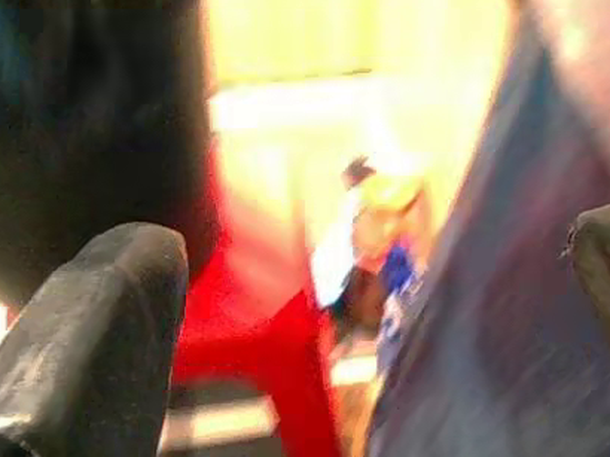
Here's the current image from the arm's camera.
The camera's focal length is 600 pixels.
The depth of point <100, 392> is 2.5 inches.
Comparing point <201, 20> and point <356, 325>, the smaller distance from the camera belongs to point <201, 20>.
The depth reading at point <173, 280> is 3.6 inches.
